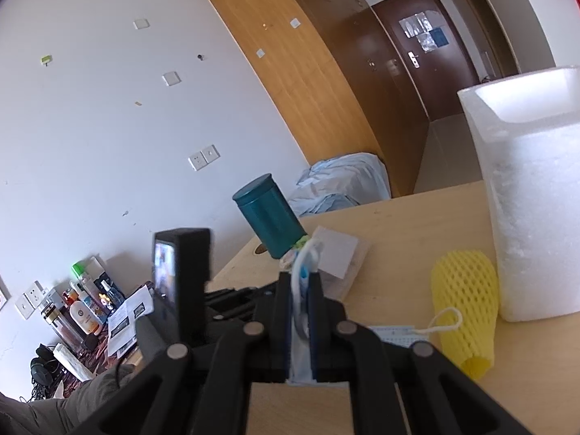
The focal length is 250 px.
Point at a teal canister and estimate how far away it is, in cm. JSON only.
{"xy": [271, 223], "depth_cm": 44.7}
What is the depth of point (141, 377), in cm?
4.9
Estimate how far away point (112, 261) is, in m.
0.851
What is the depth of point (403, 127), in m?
2.047
